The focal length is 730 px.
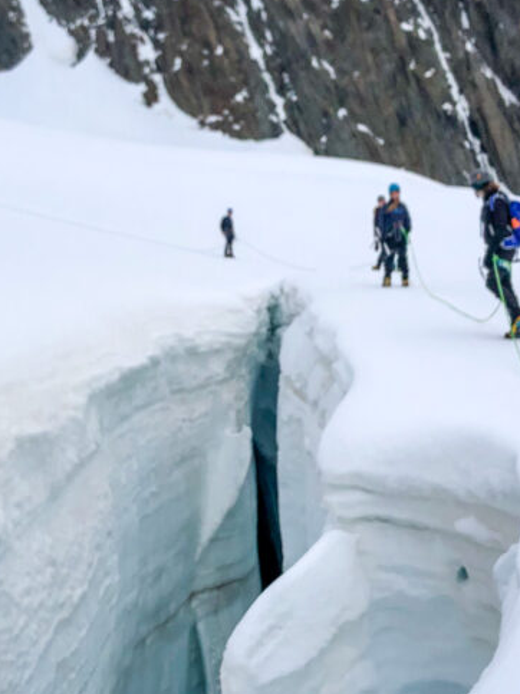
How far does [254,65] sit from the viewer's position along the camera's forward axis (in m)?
40.3

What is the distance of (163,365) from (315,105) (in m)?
36.4

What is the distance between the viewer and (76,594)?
4.25 m

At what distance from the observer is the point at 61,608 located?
159 inches

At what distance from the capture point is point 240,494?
8.05 m

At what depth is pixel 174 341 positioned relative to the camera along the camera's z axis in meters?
6.52

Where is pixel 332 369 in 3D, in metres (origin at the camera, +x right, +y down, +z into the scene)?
(0.61, 0.20, 6.48)

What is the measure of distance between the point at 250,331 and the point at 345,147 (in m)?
33.1

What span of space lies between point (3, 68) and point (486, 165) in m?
27.7

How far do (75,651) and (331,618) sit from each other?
166 cm

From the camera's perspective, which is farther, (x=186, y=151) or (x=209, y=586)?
(x=186, y=151)

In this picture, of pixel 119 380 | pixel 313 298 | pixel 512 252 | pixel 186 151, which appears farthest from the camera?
pixel 186 151

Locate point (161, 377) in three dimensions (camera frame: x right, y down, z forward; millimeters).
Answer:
(-873, 265, 6322)

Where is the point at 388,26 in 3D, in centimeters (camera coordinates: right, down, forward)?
(693, -1761, 4058)

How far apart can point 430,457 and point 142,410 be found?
2.87 m

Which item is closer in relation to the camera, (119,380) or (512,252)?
(119,380)

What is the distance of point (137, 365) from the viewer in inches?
222

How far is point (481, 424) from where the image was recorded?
393 centimetres

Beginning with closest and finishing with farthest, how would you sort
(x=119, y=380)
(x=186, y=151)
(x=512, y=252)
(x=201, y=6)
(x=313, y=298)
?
(x=119, y=380)
(x=512, y=252)
(x=313, y=298)
(x=186, y=151)
(x=201, y=6)

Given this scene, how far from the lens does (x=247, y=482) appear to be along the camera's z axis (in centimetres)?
827

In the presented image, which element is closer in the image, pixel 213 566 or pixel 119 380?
pixel 119 380

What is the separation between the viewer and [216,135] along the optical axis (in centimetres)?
3912

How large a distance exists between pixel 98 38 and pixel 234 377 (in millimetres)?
38822
